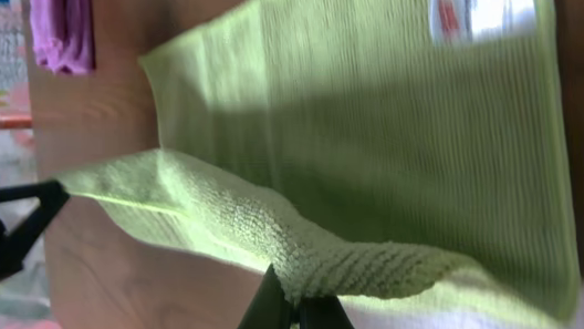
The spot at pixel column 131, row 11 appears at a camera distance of 35.3 cm.
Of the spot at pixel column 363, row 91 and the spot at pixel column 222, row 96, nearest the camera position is the spot at pixel column 363, row 91.
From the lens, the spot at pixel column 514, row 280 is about 13.7 cm away.
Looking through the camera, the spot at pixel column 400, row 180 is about 17.0 cm away.
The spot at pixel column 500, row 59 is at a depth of 13.5 cm.
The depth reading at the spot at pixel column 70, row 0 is 42.2 cm.
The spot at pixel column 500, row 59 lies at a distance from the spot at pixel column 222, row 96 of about 18.2 cm.
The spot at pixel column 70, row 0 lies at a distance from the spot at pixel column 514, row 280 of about 51.3 cm.
